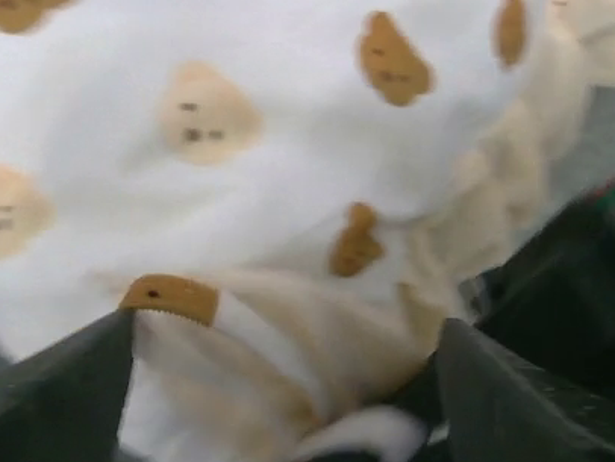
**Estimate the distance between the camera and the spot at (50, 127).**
Approximately 19.0 cm.

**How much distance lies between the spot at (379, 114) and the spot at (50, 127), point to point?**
Approximately 11.6 cm.

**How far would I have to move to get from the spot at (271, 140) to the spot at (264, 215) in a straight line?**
Approximately 2.7 cm.

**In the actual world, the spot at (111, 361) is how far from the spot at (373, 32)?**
Approximately 15.8 cm.

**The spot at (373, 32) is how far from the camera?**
Approximately 22.9 cm.

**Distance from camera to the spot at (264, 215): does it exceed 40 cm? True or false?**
False.

